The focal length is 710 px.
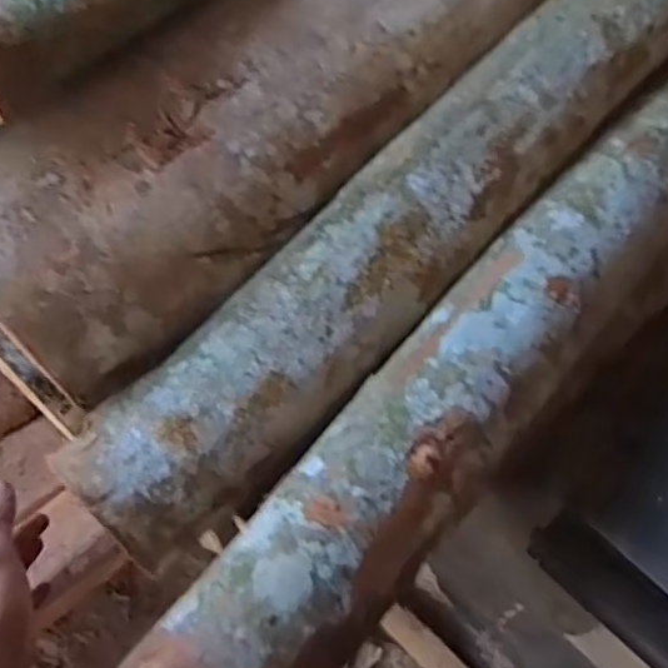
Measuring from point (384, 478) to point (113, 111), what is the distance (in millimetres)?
393

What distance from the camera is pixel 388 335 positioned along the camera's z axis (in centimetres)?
66.2

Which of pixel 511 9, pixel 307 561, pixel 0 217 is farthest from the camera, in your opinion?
pixel 511 9

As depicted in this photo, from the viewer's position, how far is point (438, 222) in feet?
2.171

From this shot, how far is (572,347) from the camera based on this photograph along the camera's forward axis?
662 millimetres

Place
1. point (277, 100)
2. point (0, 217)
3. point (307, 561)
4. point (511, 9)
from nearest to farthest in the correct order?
1. point (307, 561)
2. point (0, 217)
3. point (277, 100)
4. point (511, 9)

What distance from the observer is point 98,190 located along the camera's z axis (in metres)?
0.630

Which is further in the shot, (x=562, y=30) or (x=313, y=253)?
(x=562, y=30)

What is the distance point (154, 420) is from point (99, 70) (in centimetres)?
30.2

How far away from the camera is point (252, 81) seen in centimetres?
67.8

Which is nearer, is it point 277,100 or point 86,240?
point 86,240

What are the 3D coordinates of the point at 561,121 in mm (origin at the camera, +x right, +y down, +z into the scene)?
(225, -208, 712)

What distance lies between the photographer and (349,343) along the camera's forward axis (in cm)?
64.1

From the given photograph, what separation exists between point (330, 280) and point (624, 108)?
1.314 ft

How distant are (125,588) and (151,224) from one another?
68.7 cm

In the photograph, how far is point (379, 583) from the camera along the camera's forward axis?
0.529 m

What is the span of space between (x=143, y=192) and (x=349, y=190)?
18.3 centimetres

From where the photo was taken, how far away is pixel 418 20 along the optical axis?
0.718 metres

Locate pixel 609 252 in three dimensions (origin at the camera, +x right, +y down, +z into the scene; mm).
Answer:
(264, -77, 676)

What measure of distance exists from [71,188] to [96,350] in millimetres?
138

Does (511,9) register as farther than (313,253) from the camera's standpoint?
Yes

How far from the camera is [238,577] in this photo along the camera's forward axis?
0.513 meters

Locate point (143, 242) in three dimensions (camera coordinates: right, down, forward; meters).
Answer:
(-0.161, -0.076, 0.626)
